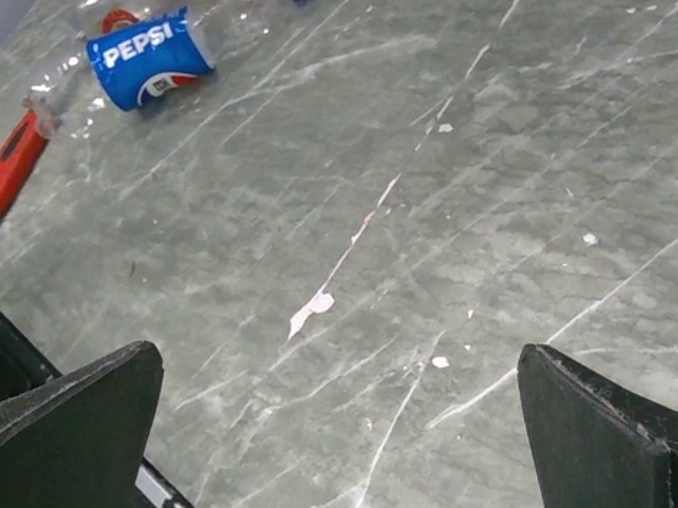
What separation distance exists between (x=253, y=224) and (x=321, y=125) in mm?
79

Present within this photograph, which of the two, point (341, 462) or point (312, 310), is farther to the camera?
point (312, 310)

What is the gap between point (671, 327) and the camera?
0.267m

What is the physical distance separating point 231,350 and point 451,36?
0.238 meters

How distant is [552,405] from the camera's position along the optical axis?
120 millimetres

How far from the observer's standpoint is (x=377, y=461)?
29.7 centimetres

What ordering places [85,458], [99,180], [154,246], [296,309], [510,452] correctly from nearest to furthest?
[85,458] → [510,452] → [296,309] → [154,246] → [99,180]

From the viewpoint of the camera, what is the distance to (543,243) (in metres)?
0.310

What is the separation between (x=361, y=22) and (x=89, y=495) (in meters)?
0.390

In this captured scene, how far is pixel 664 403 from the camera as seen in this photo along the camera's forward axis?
0.837ft

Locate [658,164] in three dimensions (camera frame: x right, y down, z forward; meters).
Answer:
(0.158, -0.044, 0.303)

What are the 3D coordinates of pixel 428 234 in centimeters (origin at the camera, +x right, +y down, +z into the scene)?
(4.9, -1.0, 34.1)

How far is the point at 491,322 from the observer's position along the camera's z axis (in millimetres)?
304

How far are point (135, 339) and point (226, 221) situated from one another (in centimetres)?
9.4

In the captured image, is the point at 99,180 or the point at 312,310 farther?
the point at 99,180

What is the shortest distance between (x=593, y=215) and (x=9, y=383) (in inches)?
15.00

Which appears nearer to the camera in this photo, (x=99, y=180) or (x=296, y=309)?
(x=296, y=309)

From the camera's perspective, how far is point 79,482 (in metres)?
0.109

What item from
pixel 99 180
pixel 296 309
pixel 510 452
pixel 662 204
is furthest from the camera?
pixel 99 180

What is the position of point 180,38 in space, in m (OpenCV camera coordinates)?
(-0.112, -0.152, 0.450)

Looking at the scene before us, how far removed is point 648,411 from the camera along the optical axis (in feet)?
0.313

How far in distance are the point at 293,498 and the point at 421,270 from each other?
5.28 inches

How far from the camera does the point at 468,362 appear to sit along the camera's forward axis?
29.9 centimetres
